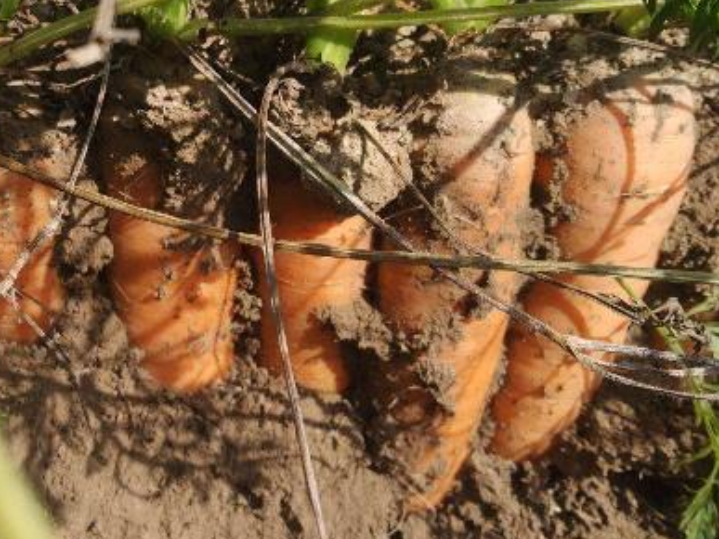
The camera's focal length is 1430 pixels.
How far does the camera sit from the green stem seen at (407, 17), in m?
Looks like 0.408 meters.
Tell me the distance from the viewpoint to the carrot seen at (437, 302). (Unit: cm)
Depth: 46.8 centimeters.
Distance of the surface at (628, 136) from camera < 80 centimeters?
yes
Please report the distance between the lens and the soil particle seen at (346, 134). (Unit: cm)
About 42.7 centimeters.
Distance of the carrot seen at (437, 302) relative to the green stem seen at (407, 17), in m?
Best guess: 0.106 meters.
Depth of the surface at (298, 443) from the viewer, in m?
Maybe 0.480 meters.
